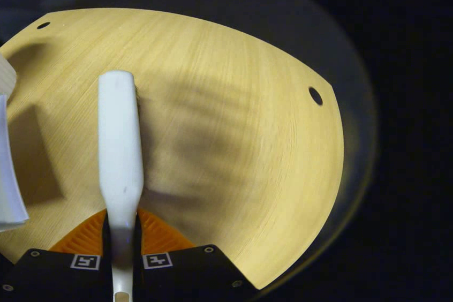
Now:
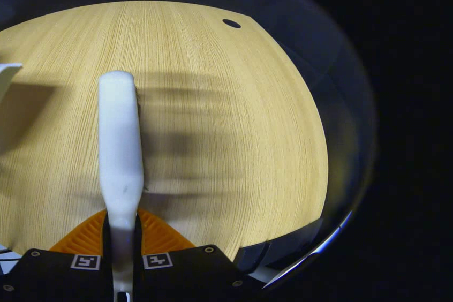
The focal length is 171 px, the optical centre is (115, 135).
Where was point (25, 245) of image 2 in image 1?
[33, 230]
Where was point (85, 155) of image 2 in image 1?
hidden
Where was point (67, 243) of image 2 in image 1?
on the gripper
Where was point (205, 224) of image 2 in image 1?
hidden
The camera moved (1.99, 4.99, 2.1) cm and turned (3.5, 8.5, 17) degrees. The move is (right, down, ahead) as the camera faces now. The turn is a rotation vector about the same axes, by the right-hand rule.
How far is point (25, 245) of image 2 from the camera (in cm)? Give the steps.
Match in image 1: (33, 230)
Lens distortion: too large to triangulate
Depth ≈ 15.6 cm
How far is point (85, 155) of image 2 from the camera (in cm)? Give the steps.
Match in image 1: hidden, so can't triangulate
Depth ≈ 18.6 cm
